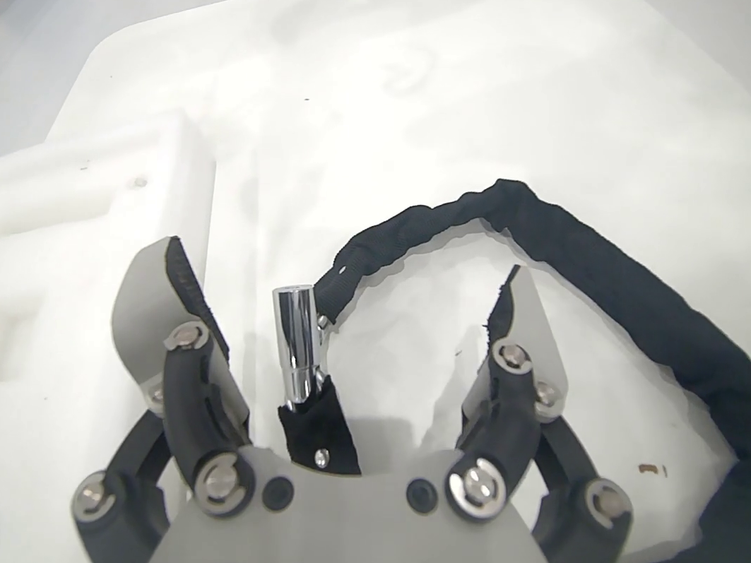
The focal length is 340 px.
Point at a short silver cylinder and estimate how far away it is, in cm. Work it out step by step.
Location: (294, 304)
Opposite edges: (292, 286), (305, 400)
Size in the image = √((305 − 292)² + (400 − 286)²) = 115 px
Actual size ≈ 4.7 cm
Distance = focal length × actual size / size in the image = 340 × 4.7 / 115 = 13.9 cm
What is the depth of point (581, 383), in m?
0.150
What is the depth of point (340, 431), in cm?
13.6
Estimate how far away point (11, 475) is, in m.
0.127
